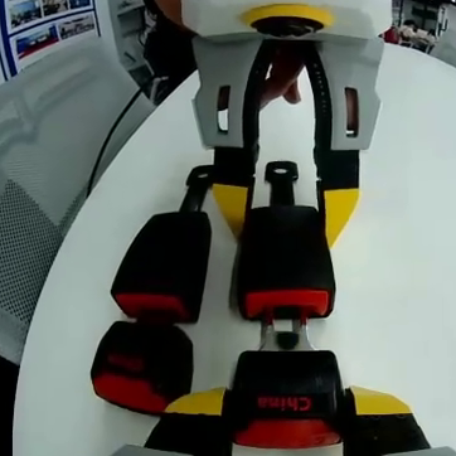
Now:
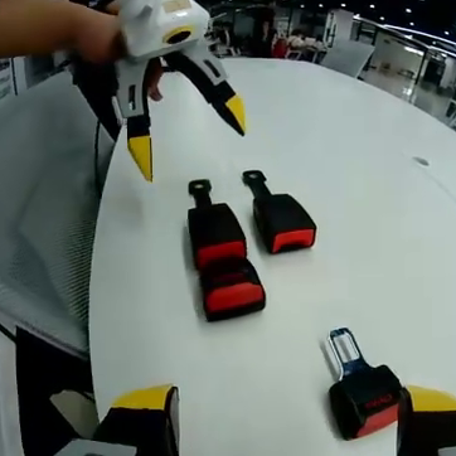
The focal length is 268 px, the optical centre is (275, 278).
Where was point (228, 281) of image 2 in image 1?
[120, 367]
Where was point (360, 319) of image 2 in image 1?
out of view
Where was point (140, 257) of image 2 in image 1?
[89, 273]
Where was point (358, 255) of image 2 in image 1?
[411, 346]
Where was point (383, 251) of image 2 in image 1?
out of view
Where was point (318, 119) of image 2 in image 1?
[413, 102]
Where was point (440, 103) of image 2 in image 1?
out of view
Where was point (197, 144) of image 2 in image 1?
hidden
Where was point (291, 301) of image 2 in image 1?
hidden
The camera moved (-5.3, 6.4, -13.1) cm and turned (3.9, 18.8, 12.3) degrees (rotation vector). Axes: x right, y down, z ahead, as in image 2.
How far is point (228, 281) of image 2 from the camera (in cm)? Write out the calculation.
Same point in image 1: (120, 367)
Lens distortion: too large to triangulate
Depth by eye ≈ 20.8 cm
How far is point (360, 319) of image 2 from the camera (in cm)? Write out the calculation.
Same point in image 1: out of view, so can't triangulate
Depth by eye ≈ 23.4 cm
